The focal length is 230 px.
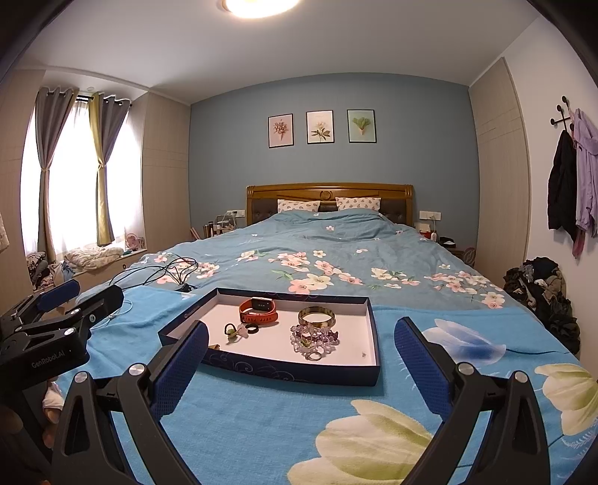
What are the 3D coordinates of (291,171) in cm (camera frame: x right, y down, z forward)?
(-9.4, -95.3, 239.8)

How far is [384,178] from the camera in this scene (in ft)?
7.140

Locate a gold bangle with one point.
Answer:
(316,316)

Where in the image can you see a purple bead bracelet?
(313, 339)

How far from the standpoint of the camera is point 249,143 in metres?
2.429

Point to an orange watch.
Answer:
(258,312)

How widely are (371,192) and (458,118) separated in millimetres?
1449

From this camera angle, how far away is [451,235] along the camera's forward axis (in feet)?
6.984

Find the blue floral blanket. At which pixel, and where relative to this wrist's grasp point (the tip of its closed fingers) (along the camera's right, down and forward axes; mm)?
[262, 421], offset (-39, 124, 53)

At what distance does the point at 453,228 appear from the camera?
210.5 cm

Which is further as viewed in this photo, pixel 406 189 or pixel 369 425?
pixel 406 189

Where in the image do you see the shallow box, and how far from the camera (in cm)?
[284, 367], 23.6 cm

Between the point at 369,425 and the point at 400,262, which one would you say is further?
the point at 400,262

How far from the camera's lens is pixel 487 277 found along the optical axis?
5.833ft

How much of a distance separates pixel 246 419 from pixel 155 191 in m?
2.768

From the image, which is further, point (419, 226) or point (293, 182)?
point (293, 182)

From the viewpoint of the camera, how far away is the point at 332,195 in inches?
89.22

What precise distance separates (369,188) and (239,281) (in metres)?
1.897

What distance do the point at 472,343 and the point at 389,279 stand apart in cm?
58.4

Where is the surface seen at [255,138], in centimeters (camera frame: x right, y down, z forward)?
(-51.9, -140.1, 239.4)

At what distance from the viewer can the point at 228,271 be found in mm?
769

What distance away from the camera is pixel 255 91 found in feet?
7.334
